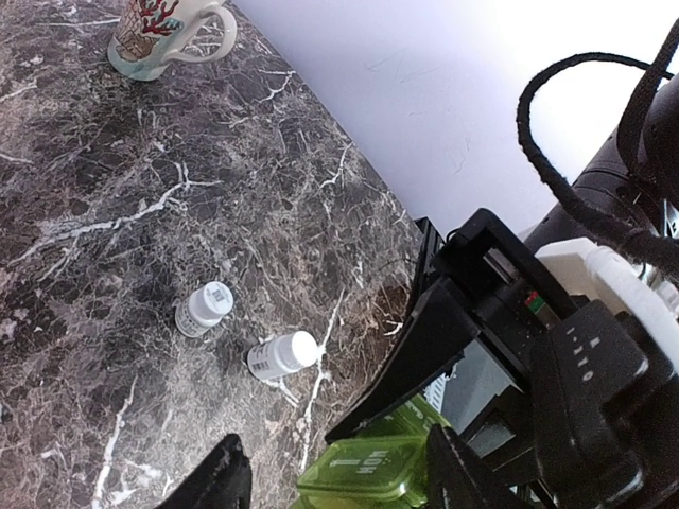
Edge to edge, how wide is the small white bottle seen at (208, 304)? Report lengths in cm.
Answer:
That'd be about 2.8cm.
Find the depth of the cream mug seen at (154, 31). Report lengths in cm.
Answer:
Close to 27.5cm.
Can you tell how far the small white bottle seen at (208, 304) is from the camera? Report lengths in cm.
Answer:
Roughly 24.2cm.
